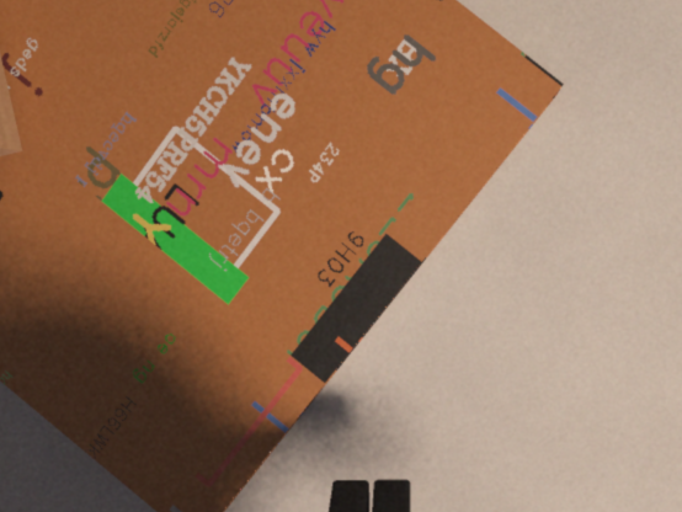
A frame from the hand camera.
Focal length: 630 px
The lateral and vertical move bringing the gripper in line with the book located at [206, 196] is four centimetres to the left and six centimetres up.
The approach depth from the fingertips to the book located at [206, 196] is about five centimetres.
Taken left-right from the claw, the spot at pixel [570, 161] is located five centimetres to the right.
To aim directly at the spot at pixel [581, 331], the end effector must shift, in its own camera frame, up.
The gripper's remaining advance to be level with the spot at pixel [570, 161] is five centimetres.
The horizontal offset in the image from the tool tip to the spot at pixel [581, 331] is five centimetres to the right.
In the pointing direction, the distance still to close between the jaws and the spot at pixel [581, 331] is three centimetres.
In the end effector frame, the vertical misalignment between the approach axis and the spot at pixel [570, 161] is six centimetres up.
